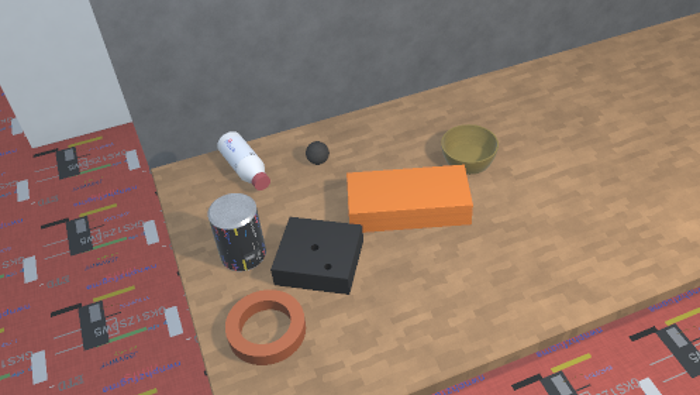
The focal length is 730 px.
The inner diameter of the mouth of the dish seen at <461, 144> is 4 inches.
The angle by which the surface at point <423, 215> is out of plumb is 2°.
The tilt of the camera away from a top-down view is 44°.
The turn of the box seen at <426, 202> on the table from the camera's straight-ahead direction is 88°.
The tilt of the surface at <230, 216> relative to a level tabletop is 0°.
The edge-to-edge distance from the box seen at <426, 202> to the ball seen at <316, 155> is 3 inches.
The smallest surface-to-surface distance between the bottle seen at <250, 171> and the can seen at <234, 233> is 4 inches.
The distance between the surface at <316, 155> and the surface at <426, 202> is 9 inches.
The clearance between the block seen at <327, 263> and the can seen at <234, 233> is 1 inch.
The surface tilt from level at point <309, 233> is 0°.
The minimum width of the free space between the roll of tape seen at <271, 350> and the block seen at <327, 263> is 1 inch.
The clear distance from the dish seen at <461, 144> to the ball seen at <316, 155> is 8 inches.
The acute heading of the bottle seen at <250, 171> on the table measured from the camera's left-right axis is 57°.
